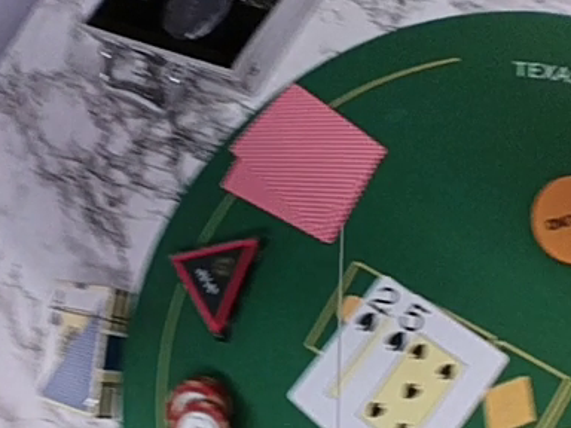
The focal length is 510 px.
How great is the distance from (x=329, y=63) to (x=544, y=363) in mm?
234

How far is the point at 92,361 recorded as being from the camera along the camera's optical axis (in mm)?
324

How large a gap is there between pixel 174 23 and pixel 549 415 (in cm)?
39.2

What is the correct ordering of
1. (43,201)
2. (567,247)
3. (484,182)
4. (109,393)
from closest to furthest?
(567,247) → (484,182) → (109,393) → (43,201)

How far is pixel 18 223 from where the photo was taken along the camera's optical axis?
439 mm

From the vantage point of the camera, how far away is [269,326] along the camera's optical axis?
298 mm

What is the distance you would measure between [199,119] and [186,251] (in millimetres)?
102

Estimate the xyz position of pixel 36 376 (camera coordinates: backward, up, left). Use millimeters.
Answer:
(-373, -128, 207)

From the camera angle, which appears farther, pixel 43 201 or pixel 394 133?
pixel 43 201

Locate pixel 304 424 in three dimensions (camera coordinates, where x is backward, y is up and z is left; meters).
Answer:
(-0.270, -0.117, -0.009)

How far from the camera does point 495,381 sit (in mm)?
235

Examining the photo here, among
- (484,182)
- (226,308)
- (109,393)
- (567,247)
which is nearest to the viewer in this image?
(567,247)

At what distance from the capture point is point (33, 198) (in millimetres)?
439

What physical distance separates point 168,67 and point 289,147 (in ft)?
0.416

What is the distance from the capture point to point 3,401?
1.261 feet

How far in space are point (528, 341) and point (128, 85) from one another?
0.367 meters

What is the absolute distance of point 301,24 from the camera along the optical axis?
365mm

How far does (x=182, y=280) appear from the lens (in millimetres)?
324

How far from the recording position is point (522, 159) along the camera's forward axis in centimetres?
26.5

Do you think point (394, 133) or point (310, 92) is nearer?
point (394, 133)

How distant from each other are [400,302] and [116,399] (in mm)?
206

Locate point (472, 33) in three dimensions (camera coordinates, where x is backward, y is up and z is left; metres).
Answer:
(-0.304, 0.119, -0.118)
